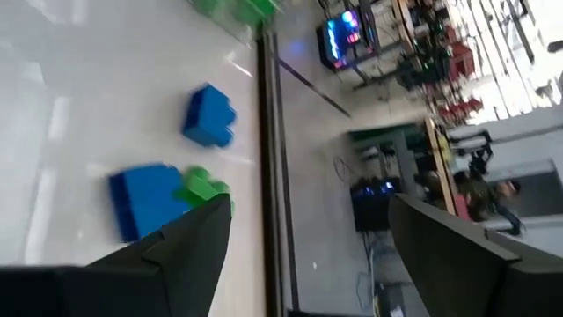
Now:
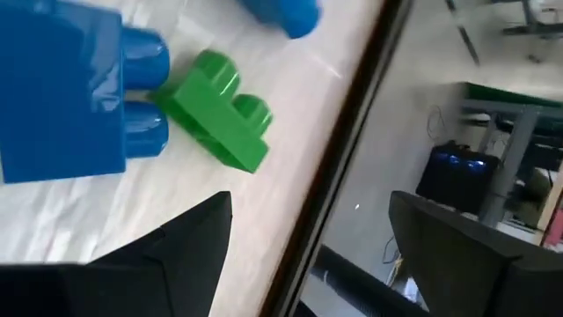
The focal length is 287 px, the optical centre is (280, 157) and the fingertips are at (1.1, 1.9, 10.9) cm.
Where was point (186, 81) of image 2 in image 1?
[191, 181]
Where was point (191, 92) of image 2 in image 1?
[196, 185]
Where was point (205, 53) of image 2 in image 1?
[191, 167]
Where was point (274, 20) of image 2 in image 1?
[211, 143]
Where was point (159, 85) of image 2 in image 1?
[181, 187]
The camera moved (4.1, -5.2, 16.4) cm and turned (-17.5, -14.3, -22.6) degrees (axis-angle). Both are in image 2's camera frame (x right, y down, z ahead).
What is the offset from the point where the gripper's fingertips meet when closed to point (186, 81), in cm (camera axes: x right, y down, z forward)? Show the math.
Match in image 1: (191, 181)
Lens distortion: small
Corrected for the turn = (191, 181) rotated by (17.5, 14.3, 22.6) degrees = (277, 73)
Parallax in x = 277 - 186 = 91 px
Pixels from centre = 277 - 280 = -3 px
Depth = (focal length * move right - pixels from centre * move ahead) / parallax = (287 * 4.1 - (-3) * 16.4) / 91 = (1176.7 - (-49.2)) / 91 = 1225.9 / 91 = 13.5 cm
Right of the camera = (x - centre x) * depth / focal length = (186 - 280) * 13.5 / 287 = -4.4 cm
Down from the camera = (y - centre y) * depth / focal length = (81 - 157) * 13.5 / 287 = -3.6 cm
From the fingertips = (right, down, depth) - fingertips = (-4.4, -3.6, 13.5) - (1.1, 1.9, 10.9) = (-5.5, -5.5, 2.6) cm
Between the fingers? no
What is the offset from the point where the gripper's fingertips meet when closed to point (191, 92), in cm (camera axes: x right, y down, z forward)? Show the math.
Match in image 1: (196, 185)
Lens distortion: small
Corrected for the turn = (196, 185) rotated by (17.5, 14.3, 22.6) degrees = (280, 78)
Parallax in x = 280 - 191 = 89 px
Pixels from centre = 280 - 280 = 0 px
Depth = (focal length * move right - pixels from centre * move ahead) / parallax = (287 * 4.1 - 0 * 16.4) / 89 = (1176.7 - 0) / 89 = 1176.7 / 89 = 13.2 cm
Right of the camera = (x - centre x) * depth / focal length = (191 - 280) * 13.2 / 287 = -4.1 cm
Down from the camera = (y - centre y) * depth / focal length = (92 - 157) * 13.2 / 287 = -3.0 cm
From the fingertips = (right, down, depth) - fingertips = (-4.1, -3.0, 13.2) - (1.1, 1.9, 10.9) = (-5.2, -4.9, 2.3) cm
Between the fingers? no
